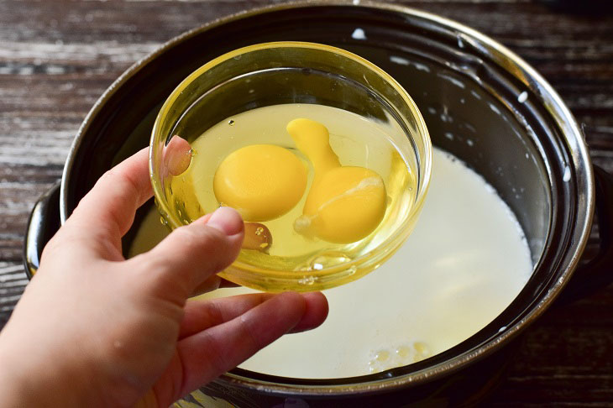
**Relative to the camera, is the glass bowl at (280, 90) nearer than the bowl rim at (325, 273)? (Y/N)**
N

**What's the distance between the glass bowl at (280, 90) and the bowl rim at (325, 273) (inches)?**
about 5.1 in

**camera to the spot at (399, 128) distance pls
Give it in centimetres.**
about 45.7 cm

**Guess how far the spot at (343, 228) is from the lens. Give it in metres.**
about 0.423 m

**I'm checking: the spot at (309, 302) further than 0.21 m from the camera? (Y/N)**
Y

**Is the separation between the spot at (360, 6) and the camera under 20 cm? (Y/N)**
N

